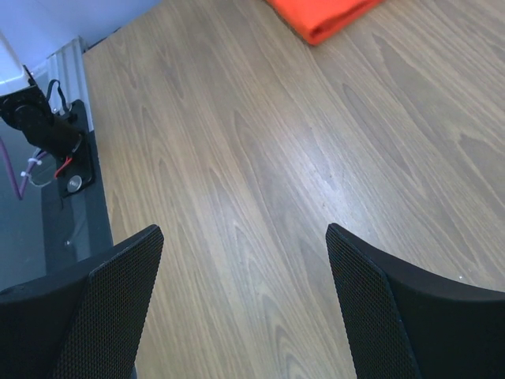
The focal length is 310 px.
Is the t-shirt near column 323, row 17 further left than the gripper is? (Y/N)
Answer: N
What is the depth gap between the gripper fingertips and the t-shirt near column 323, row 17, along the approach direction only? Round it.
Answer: 15 in
